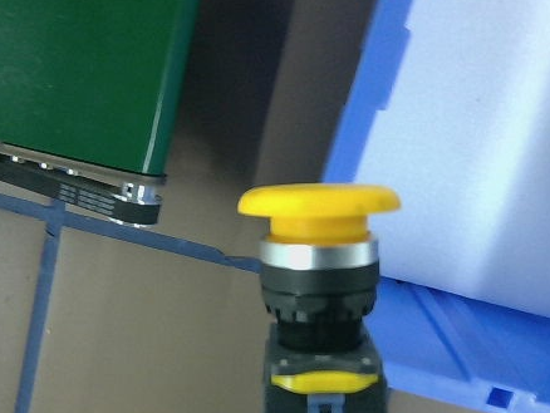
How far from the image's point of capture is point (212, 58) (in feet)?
1.16

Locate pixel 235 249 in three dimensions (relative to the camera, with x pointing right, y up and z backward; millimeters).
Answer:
(-26, -28, -377)

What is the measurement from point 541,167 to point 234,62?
188mm

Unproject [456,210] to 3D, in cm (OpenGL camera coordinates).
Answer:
(10.5, -0.2, -34.0)

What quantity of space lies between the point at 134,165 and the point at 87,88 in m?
0.04

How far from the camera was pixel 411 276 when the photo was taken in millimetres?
346

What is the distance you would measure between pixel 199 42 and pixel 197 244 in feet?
0.41

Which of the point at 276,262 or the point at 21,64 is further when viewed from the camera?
the point at 21,64

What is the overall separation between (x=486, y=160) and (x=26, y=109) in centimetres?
24.6

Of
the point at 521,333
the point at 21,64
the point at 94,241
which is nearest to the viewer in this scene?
the point at 21,64

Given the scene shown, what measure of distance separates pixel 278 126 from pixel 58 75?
13.0cm

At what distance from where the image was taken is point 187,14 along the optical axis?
28.8 cm

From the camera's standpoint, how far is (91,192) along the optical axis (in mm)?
305

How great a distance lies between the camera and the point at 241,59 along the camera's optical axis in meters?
0.35

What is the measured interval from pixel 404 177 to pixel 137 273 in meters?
0.18

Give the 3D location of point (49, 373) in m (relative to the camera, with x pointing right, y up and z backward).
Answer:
(-0.156, -0.116, -0.399)

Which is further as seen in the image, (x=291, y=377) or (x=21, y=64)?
(x=21, y=64)

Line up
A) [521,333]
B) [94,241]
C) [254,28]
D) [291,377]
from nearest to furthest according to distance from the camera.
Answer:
[291,377], [521,333], [254,28], [94,241]

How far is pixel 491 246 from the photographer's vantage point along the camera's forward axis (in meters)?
0.34

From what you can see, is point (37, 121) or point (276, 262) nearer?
point (276, 262)

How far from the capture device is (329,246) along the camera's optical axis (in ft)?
0.42

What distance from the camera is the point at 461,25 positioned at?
32.0 cm

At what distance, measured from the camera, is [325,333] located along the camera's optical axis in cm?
13.1
